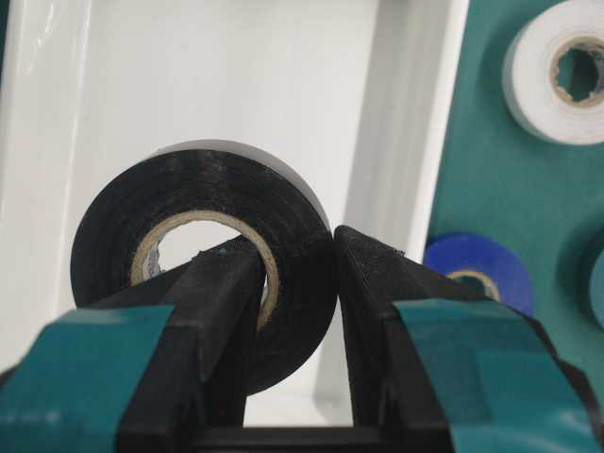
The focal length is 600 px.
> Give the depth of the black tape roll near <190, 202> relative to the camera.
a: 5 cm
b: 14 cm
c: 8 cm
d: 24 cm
b
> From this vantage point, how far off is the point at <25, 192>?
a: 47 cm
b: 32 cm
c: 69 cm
b
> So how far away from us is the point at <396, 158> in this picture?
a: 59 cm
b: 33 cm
b
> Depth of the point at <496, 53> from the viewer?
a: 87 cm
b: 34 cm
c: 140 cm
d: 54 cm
b
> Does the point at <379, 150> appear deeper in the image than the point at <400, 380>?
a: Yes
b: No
a
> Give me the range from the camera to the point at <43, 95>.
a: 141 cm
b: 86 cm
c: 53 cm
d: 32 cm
d
